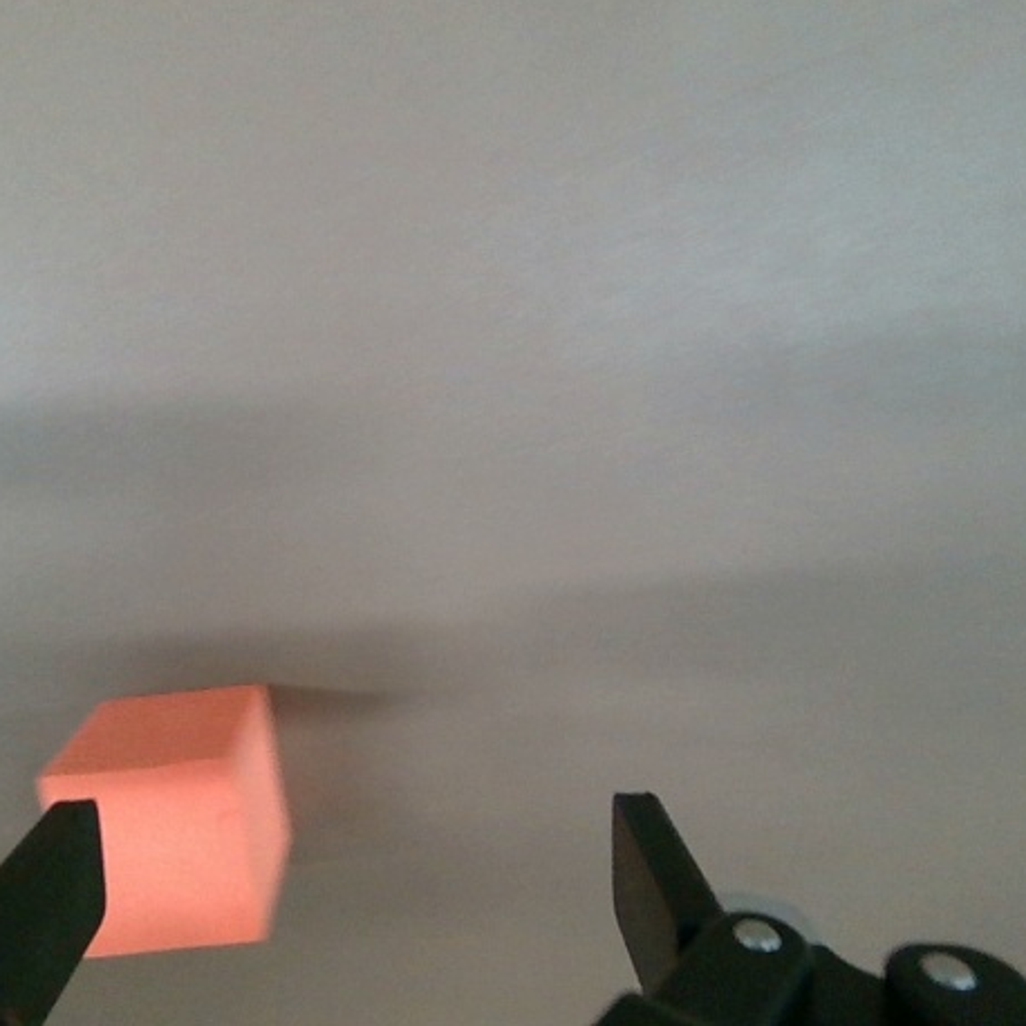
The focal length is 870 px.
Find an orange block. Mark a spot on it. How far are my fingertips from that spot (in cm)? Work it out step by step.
Where the fingertips would meet: at (358, 807), depth ≈ 16.4 cm
Orange block: at (178, 769), depth ≈ 24.8 cm
Ahead = object depth - fingertip depth = 24.8 - 16.4 = 8.4 cm
Right of the fingertips ≈ -5.7 cm
Down from the fingertips ≈ 2.0 cm
Total distance = √(ahead² + right² + down²) = √(8.4² + (-5.7)² + 2.0²) = 10.3 cm
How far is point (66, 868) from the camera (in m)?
0.133
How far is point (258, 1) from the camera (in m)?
0.275
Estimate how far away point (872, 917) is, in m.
0.323
